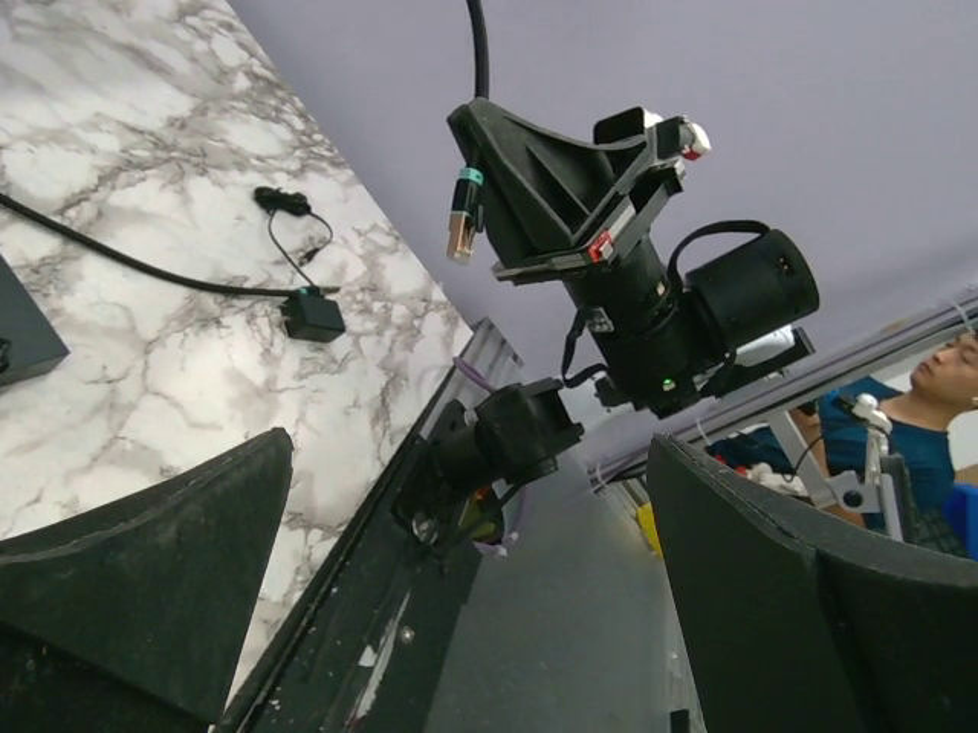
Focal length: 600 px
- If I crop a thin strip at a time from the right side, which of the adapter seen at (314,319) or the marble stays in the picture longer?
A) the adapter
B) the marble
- B)
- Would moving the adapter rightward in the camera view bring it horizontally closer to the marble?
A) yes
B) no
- B)
